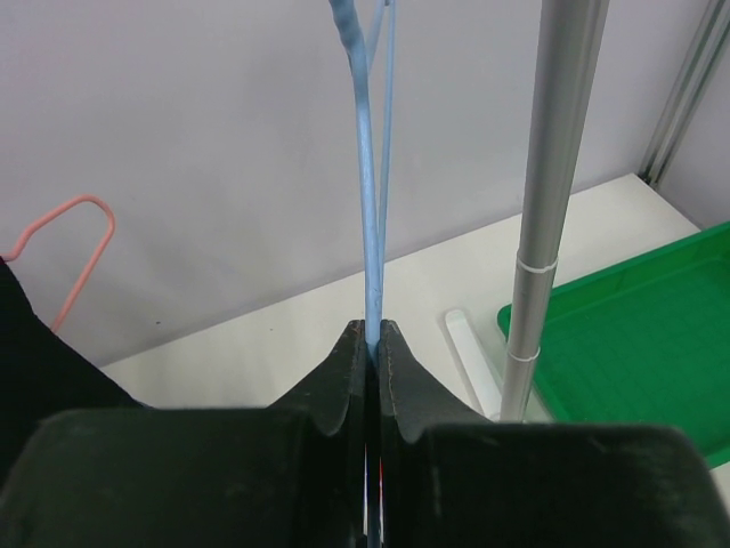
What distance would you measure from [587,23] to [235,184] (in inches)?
18.51

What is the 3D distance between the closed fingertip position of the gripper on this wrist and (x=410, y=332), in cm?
50.0

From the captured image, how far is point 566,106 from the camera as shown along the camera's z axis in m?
0.160

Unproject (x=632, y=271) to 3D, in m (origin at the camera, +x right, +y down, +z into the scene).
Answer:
(0.353, -0.005, 0.596)

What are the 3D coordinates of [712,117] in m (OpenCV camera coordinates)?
(0.499, -0.230, 0.643)

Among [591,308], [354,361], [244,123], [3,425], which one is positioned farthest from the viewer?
[591,308]

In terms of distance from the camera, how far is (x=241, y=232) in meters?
0.602

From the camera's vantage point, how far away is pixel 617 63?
0.596 m

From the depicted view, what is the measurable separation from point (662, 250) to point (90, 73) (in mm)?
694

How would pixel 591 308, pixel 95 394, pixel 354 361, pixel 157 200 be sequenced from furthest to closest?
pixel 591 308
pixel 157 200
pixel 95 394
pixel 354 361

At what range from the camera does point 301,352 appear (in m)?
0.652

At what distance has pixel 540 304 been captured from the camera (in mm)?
267

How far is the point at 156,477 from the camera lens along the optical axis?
31 mm

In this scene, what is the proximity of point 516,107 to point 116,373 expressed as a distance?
0.702 m

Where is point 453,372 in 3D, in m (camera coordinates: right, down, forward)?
(0.110, 0.131, 0.595)

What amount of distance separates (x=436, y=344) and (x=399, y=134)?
0.944ft

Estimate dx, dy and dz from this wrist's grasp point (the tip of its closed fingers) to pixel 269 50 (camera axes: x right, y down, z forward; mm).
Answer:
(-102, -243, 294)

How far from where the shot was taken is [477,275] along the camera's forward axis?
0.686 m

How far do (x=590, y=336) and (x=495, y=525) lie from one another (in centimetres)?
63.8

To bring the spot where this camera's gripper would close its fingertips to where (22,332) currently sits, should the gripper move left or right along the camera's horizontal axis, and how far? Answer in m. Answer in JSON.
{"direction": "left", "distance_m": 0.204}

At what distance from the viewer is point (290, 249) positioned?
0.654 meters

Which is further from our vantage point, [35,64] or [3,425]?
[35,64]

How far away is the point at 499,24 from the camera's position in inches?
19.76

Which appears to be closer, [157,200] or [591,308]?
[157,200]

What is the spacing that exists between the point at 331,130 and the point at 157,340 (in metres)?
0.438

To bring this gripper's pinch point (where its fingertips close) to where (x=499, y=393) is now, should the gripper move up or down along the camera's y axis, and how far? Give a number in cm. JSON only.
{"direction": "down", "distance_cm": 13.1}

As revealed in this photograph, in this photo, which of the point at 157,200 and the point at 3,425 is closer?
the point at 3,425
